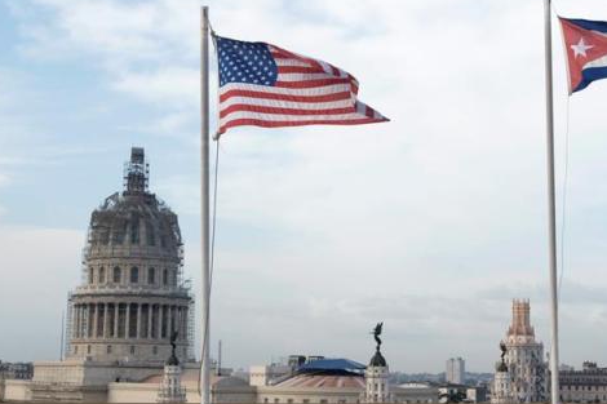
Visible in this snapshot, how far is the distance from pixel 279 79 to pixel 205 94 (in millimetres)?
1335

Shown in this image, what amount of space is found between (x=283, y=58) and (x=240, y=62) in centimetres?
68

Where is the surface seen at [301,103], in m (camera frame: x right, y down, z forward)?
(-0.03, -1.54, 19.11)

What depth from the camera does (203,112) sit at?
59.8 feet

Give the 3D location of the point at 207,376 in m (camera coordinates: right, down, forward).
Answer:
(-1.39, 2.52, 17.62)

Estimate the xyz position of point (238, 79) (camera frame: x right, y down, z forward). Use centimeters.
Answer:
(-101, -191, 1893)

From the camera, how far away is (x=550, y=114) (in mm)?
19528

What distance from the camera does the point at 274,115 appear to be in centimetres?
1909

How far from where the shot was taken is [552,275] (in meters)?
19.2

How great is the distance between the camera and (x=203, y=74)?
18402 millimetres

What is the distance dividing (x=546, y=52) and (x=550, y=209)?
2619 mm

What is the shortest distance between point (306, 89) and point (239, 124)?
1.21 m

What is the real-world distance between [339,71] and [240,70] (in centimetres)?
155

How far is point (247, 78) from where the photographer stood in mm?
18985

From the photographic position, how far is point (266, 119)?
62.5ft

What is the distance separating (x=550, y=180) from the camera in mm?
19513

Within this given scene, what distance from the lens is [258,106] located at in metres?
19.0
